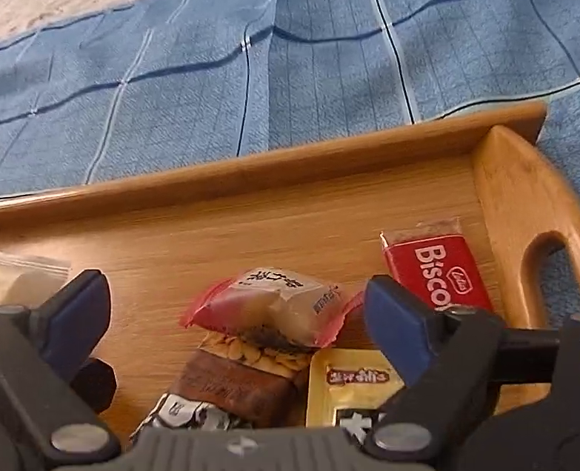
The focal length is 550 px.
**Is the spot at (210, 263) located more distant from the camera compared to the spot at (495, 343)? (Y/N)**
Y

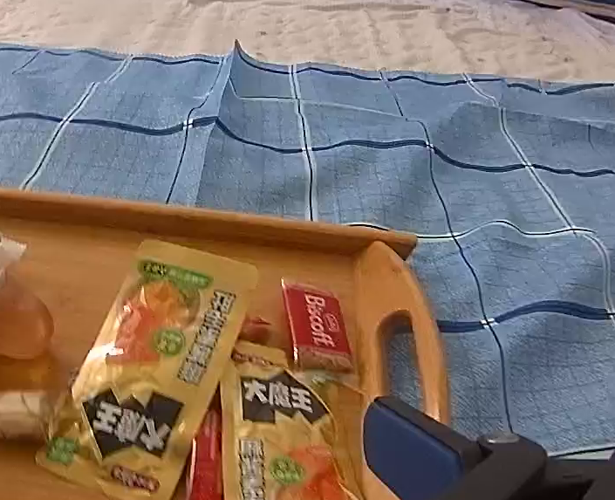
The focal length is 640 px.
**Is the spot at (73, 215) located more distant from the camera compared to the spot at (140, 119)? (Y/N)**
N

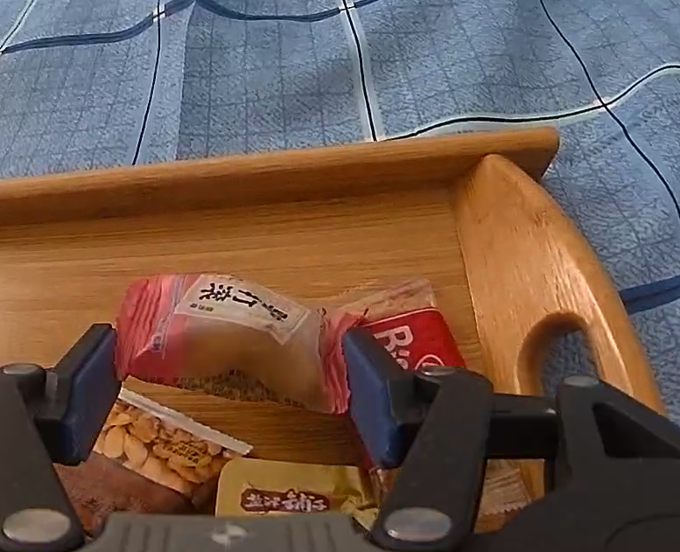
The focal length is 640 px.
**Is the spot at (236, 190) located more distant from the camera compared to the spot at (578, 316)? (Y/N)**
Y

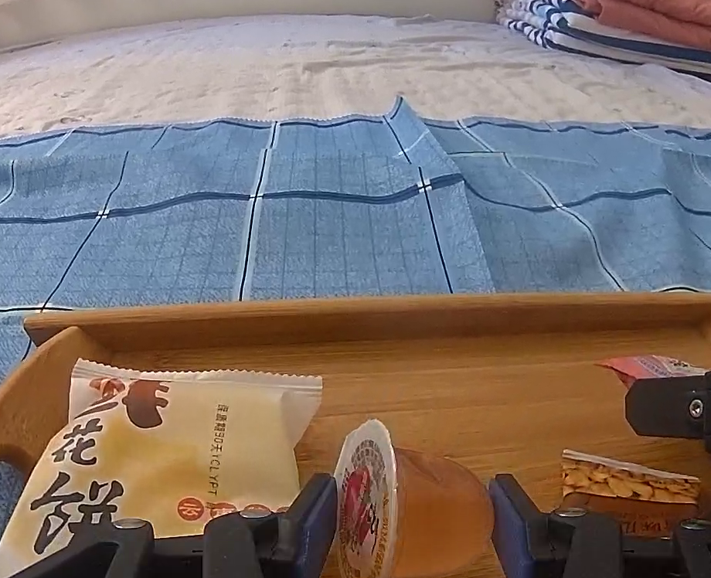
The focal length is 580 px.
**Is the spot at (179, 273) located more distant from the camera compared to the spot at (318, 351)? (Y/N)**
Y

